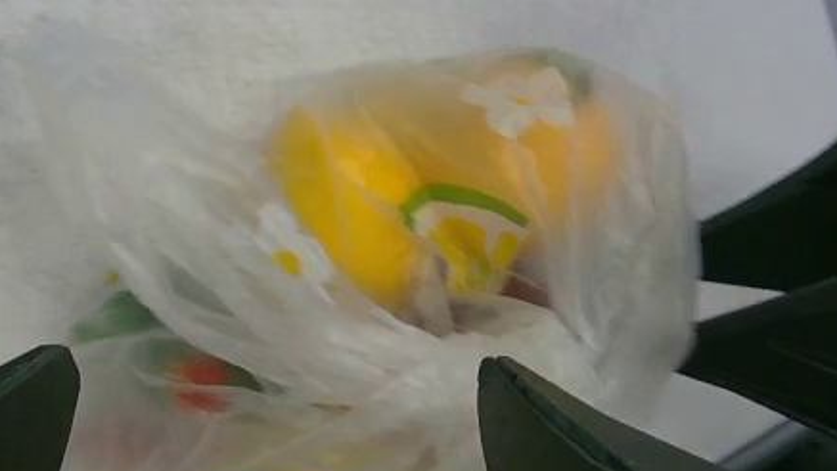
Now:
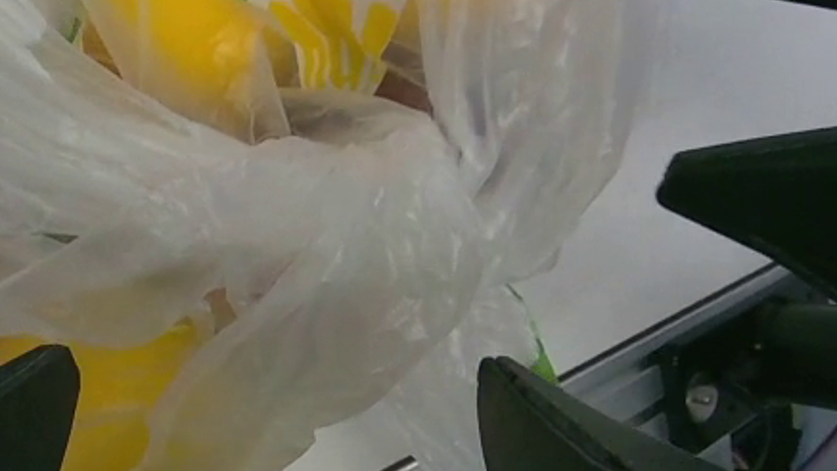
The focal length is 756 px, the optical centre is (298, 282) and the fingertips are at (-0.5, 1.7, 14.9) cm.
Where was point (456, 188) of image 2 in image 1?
[583, 363]
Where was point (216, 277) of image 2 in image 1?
[429, 434]
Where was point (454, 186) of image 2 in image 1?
[582, 362]
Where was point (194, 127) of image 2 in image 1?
[407, 328]
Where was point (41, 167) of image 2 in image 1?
[321, 360]
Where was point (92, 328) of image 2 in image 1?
out of view
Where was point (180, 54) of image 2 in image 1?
[374, 271]
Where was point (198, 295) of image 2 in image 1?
[416, 448]
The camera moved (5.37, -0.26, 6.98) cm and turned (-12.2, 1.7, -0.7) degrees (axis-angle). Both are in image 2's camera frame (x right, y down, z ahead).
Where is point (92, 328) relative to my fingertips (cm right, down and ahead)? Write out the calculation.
In image 1: out of view, so can't triangulate
Depth ≈ 14.7 cm
Right of the camera = (x − centre x) × depth ÷ focal length = (92 − 298) × 14.7 ÷ 756 = -4.0 cm
Down from the camera = (y − centre y) × depth ÷ focal length = (328 − 282) × 14.7 ÷ 756 = 0.9 cm
Offset = (right, down, depth) − fingertips = (-4.0, 0.9, 14.7) − (-0.5, 1.7, 14.9) = (-3.5, -0.8, -0.2) cm
Between the fingers? maybe
